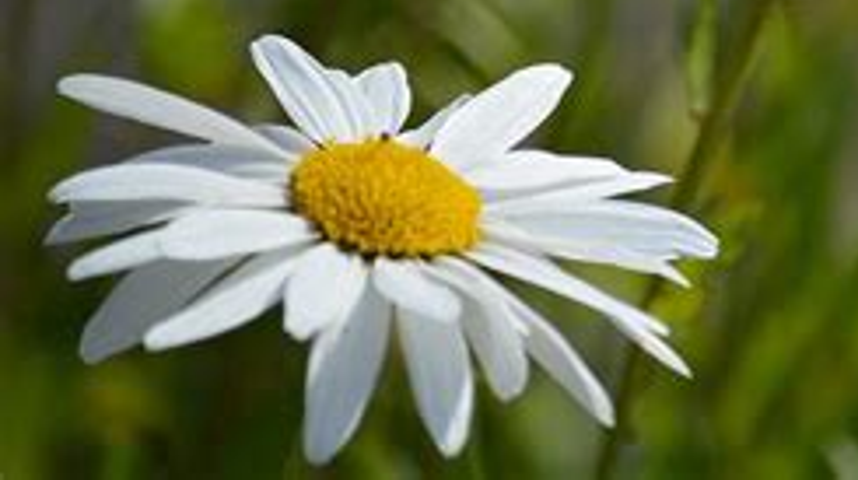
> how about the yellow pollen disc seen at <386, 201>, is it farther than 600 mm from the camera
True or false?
False
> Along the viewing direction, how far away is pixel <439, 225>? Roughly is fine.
Roughly 396 mm
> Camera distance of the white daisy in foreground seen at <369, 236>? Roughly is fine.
Roughly 392 mm
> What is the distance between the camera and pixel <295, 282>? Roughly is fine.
Roughly 383 mm
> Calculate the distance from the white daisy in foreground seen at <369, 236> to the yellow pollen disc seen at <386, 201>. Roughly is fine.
Roughly 4 mm
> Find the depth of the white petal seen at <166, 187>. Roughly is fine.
Roughly 389 mm
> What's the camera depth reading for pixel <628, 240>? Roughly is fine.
Roughly 403 mm
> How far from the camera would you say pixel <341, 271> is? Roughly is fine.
Roughly 388 mm
